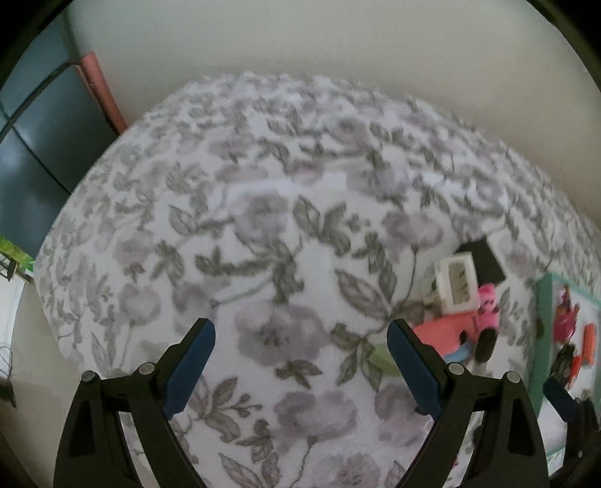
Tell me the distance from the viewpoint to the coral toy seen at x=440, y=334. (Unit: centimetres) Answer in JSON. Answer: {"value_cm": 15.0}
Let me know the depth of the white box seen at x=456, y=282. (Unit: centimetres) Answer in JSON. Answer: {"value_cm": 16.5}
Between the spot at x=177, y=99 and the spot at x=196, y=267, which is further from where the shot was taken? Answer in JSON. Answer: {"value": "spot at x=177, y=99"}
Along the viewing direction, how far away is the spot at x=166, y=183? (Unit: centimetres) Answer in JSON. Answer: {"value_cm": 27.2}
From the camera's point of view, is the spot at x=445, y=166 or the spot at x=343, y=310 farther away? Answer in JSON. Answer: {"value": "spot at x=445, y=166"}
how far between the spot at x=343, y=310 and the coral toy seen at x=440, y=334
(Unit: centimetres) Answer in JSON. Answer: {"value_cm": 8.4}
